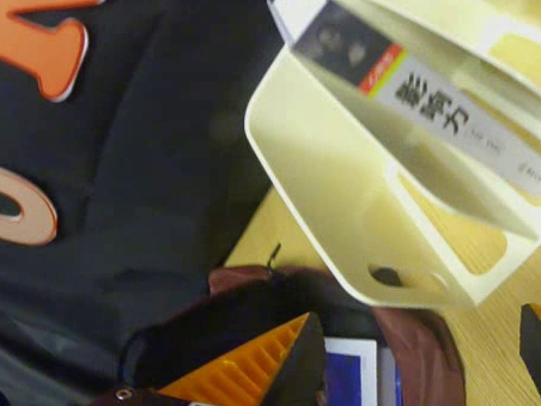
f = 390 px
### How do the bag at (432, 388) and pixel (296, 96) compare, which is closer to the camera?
The nearer one is the bag at (432, 388).

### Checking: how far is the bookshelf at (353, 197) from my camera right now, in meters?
It's roughly 0.371 m from the lens.

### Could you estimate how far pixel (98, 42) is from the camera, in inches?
Roughly 16.3 in.

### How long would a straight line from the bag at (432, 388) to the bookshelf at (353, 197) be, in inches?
Somewhere around 8.5 in.

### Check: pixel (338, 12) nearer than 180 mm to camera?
Yes.

